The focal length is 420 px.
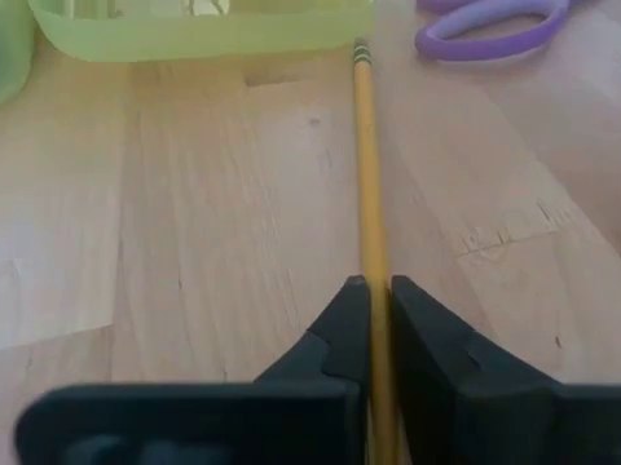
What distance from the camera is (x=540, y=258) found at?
0.383 ft

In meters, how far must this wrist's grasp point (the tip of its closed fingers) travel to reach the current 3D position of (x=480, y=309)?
0.027

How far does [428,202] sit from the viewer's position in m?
0.132

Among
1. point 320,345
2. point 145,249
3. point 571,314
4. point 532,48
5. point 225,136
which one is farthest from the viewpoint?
point 532,48

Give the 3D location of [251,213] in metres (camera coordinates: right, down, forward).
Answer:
(-0.018, -0.006, 0.134)

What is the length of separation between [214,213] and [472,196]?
8.3 cm

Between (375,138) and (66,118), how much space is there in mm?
120

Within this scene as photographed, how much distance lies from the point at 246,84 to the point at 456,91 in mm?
87

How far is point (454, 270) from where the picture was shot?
116 millimetres

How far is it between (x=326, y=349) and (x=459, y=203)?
84 millimetres

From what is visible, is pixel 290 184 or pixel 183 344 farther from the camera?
pixel 290 184

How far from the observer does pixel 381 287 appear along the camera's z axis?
4.25 inches

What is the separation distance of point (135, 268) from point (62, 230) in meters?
0.030

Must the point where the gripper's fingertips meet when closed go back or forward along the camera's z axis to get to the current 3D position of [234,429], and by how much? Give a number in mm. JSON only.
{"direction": "back", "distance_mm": 72}

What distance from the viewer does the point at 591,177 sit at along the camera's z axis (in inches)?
5.29

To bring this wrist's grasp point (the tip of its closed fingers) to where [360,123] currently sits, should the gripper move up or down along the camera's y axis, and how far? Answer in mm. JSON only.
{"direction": "up", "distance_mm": 58}

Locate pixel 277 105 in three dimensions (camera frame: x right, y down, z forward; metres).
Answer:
(-0.013, -0.051, 0.167)

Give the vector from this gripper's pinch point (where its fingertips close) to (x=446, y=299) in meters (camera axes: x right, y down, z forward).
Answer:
(0.018, 0.000, 0.003)

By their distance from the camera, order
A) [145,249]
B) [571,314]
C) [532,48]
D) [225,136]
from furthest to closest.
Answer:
1. [532,48]
2. [225,136]
3. [145,249]
4. [571,314]

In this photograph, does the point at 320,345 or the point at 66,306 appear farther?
the point at 66,306

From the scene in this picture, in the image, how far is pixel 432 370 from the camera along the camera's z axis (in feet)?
0.221

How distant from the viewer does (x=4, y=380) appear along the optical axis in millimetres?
107

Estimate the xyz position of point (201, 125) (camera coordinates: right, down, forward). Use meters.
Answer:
(-0.041, -0.041, 0.162)

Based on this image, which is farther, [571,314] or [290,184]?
[290,184]

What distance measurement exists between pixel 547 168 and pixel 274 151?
0.096 m

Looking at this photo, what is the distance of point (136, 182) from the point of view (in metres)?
0.145

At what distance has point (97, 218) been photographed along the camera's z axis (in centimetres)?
13.7
